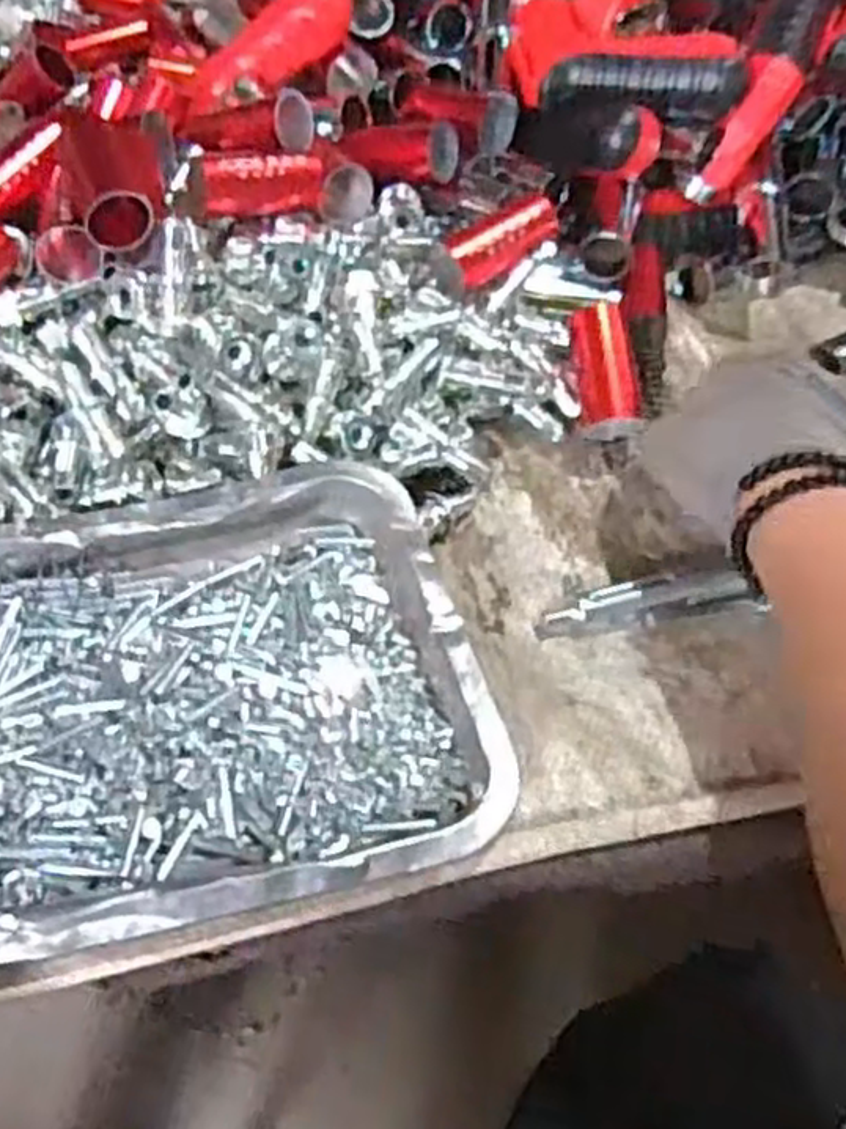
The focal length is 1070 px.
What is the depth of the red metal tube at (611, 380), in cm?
53.6
